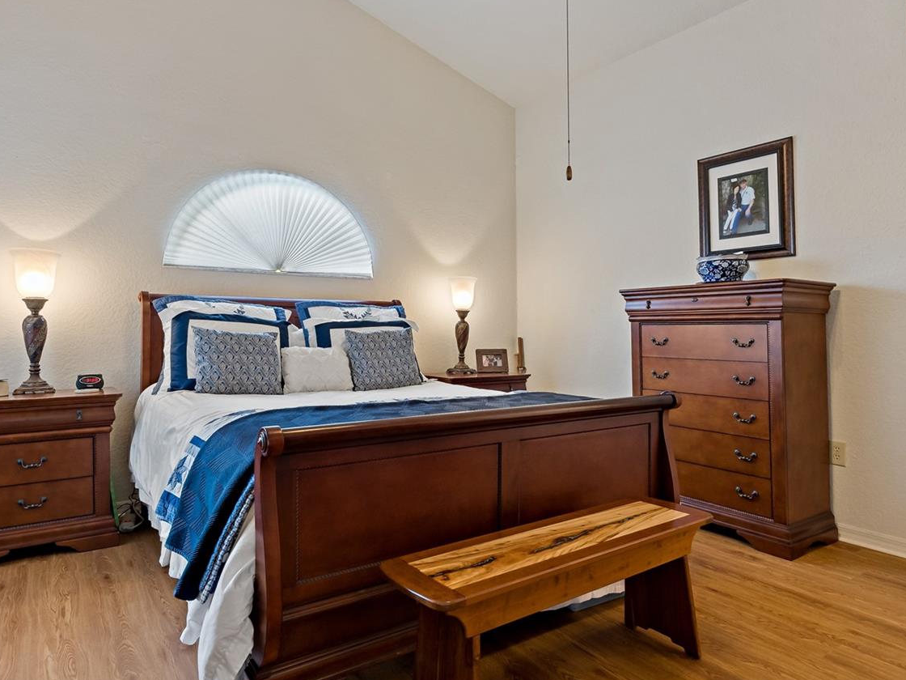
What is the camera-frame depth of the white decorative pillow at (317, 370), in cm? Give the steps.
Edge pixels: (281, 369), (349, 366)
True size across the line of sight ≈ 34.5 cm
Apparent size = sqrt((349 - 281)^2 + (369 - 366)^2) = 68 px
Focal length ≈ 590 px
Distance from the camera = focal length * true size / apparent size = 590 * 34.5 / 68 = 299.3 cm
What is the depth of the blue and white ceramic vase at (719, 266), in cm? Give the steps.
Edge pixels: (696, 270), (749, 266)
True size across the line of sight ≈ 26.5 cm
Apparent size = sqrt((749 - 696)^2 + (270 - 266)^2) = 53 px
Distance from the camera = focal length * true size / apparent size = 590 * 26.5 / 53 = 295.0 cm
